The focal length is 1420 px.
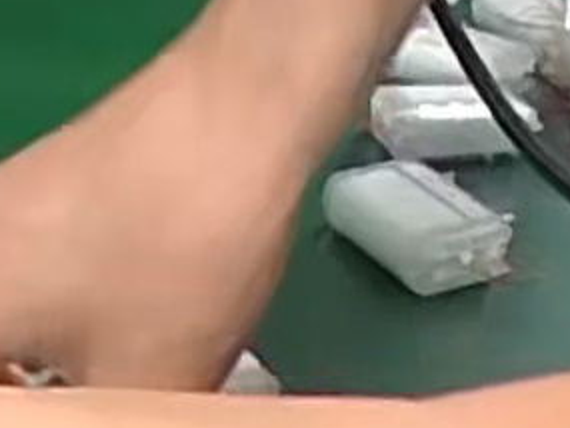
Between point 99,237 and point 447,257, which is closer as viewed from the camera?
point 99,237

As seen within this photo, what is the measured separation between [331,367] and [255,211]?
0.165 m

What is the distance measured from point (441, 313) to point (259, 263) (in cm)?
18.2

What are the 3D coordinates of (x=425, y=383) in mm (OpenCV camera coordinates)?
(45, 54, 453)

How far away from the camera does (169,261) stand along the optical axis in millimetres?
290

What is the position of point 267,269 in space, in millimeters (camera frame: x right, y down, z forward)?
(-4, 11, 293)

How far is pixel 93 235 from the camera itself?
292mm

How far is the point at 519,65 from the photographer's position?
0.631 m

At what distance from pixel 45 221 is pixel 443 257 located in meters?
0.196

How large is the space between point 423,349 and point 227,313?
17.3 cm

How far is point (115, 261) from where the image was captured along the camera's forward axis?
291mm

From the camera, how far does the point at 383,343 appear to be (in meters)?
0.452

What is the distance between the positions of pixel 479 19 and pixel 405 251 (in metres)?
0.215

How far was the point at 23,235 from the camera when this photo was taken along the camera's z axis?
29.8 centimetres

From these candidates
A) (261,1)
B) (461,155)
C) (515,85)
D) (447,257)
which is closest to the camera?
(261,1)

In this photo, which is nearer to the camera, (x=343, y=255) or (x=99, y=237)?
(x=99, y=237)

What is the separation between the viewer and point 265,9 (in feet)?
0.931

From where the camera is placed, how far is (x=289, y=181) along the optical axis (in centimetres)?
28.8

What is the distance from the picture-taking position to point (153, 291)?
0.957ft

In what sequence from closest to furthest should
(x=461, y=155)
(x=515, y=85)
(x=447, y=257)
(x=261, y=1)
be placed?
1. (x=261, y=1)
2. (x=447, y=257)
3. (x=461, y=155)
4. (x=515, y=85)

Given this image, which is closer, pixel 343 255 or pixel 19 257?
pixel 19 257

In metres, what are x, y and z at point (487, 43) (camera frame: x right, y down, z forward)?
(0.091, -0.077, 0.636)

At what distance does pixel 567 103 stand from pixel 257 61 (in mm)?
366
